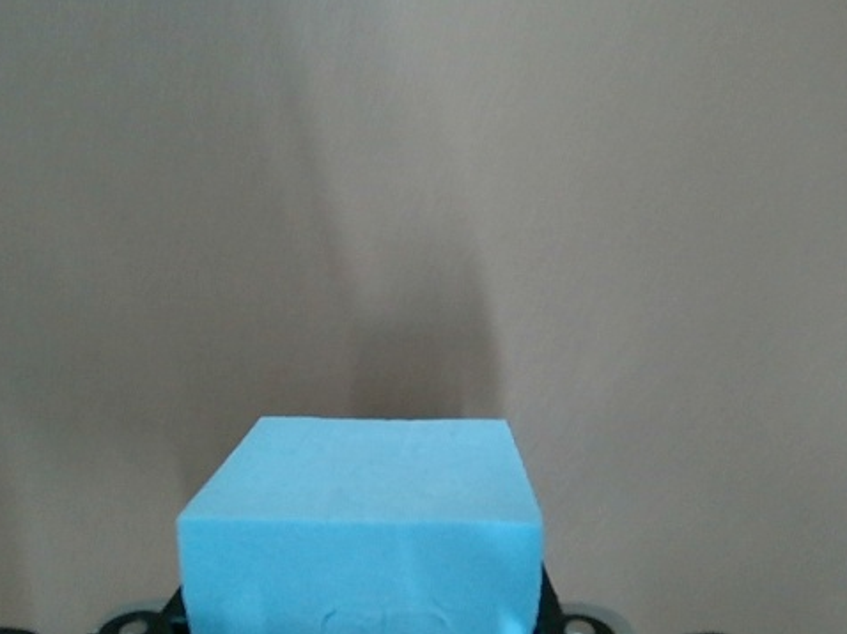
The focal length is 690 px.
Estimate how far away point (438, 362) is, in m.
0.192
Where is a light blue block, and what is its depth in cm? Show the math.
Position in the image: (364, 553)
Edge pixels: (183, 582), (539, 582)
Size in the image = 539 − 183 = 356 px
Real size ≈ 5.6 cm
Distance = focal length × real size / size in the image = 690 × 5.6 / 356 = 10.9 cm
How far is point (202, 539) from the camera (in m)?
0.107
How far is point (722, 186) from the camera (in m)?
0.192
